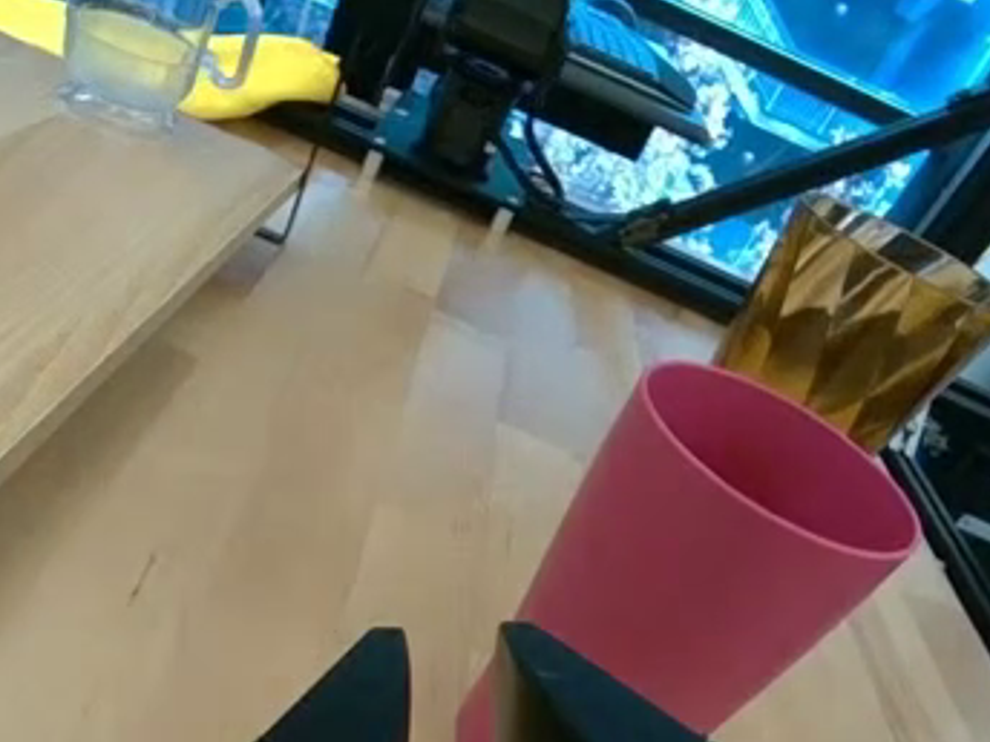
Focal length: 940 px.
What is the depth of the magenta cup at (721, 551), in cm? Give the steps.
Physical size ~ 6.7 cm
Opposite edges: (593, 467), (833, 625)
Size in the image = sqrt((833 - 593)**2 + (625 - 467)**2) = 287 px
Distance = focal length * physical size / size in the image = 940 * 6.7 / 287 = 21.9 cm
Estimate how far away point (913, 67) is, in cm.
76.3
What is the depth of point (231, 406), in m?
0.407
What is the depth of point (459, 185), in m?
0.708
